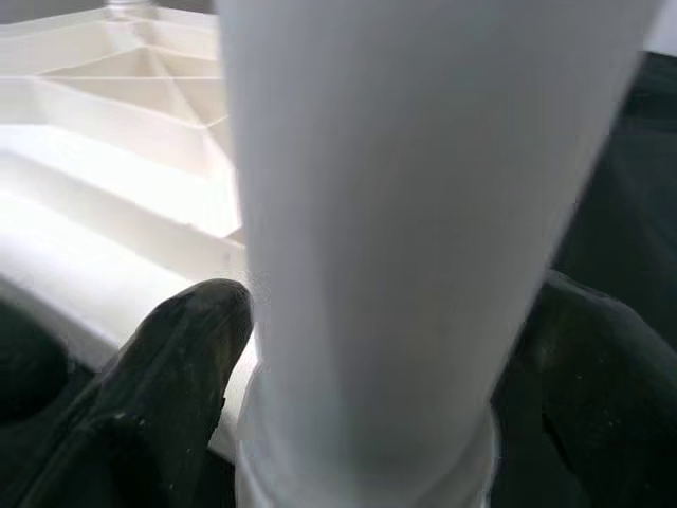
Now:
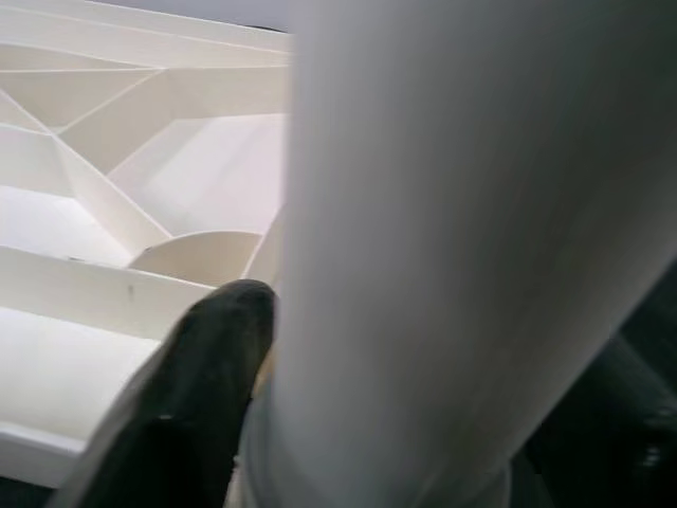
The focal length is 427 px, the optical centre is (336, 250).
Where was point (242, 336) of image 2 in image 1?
on the gripper
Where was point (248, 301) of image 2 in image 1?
on the gripper
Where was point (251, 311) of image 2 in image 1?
on the gripper
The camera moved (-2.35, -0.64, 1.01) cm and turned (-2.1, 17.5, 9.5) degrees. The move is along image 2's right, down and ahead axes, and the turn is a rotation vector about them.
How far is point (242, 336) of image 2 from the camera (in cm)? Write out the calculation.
In image 1: it moves with the camera, so can't triangulate
Depth: about 7.2 cm
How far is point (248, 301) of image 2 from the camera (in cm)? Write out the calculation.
In image 1: it moves with the camera, so can't triangulate
Depth: about 7.9 cm
